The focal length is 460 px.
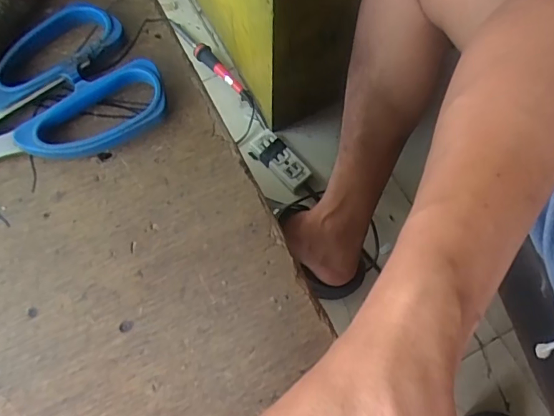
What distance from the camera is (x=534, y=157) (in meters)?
0.212

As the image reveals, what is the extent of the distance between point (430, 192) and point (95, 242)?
0.157 metres

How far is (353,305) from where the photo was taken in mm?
700

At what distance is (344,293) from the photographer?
68.4cm

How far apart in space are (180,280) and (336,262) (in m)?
0.427

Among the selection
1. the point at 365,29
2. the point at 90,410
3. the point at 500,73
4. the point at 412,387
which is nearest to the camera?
the point at 412,387

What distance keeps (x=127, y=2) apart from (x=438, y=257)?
22.2 centimetres

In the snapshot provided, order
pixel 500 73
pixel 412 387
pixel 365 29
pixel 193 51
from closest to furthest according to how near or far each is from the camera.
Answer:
1. pixel 412 387
2. pixel 500 73
3. pixel 365 29
4. pixel 193 51

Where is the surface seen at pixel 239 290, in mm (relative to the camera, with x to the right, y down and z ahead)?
(-18, 38, 216)

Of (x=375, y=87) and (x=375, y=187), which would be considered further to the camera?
(x=375, y=187)

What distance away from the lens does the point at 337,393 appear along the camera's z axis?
14.2 centimetres

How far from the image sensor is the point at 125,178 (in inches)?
9.22

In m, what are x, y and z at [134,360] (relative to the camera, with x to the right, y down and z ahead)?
(-0.063, 0.068, 0.205)

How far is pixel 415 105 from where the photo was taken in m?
0.494

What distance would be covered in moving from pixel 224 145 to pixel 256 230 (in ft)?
0.161

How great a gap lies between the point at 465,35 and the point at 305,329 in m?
0.376

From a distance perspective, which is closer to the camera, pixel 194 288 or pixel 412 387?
pixel 412 387

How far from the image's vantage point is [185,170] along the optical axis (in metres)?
0.236

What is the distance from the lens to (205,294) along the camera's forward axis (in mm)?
216

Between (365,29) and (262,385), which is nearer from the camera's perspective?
(262,385)

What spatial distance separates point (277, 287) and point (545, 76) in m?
0.166

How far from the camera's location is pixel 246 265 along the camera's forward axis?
221mm

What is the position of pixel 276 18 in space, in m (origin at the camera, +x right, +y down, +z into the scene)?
(-0.001, -0.224, 0.548)
